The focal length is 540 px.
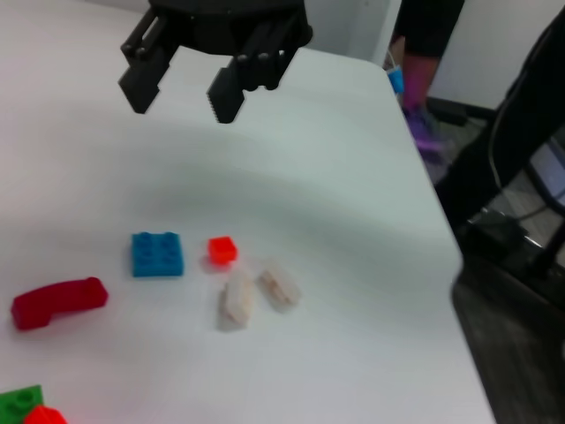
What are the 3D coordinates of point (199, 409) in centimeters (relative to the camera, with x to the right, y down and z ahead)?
(-4.0, 10.0, 27.9)

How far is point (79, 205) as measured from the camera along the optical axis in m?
0.39

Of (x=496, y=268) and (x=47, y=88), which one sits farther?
(x=496, y=268)

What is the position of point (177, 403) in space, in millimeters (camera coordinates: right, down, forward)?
(-51, 97, 280)

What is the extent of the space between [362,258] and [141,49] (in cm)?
21.6

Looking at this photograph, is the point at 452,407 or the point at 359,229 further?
the point at 359,229

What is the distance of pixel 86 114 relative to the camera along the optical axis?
0.48 metres

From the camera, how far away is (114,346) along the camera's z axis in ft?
0.98

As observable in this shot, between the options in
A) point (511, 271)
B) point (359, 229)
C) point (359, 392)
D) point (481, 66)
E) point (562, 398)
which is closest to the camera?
point (359, 392)

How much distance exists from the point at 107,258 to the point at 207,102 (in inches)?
9.80

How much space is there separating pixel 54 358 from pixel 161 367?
5.5 cm

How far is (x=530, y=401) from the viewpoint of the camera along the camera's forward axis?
126.8 centimetres

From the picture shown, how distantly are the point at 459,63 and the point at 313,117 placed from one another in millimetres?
1807

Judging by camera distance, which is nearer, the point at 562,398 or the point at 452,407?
the point at 452,407

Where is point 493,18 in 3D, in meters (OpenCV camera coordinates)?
(0.824, -0.752, 2.063)

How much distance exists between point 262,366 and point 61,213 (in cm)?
18.0

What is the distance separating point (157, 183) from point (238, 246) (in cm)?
9.1

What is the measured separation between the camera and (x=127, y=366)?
0.955 ft

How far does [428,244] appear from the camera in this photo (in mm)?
432

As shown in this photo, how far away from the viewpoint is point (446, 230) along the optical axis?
45.4cm

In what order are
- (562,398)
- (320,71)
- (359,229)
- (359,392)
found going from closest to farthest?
(359,392) < (359,229) < (320,71) < (562,398)

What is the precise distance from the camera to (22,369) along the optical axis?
277 millimetres

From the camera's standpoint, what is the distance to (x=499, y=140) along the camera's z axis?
53.45 inches
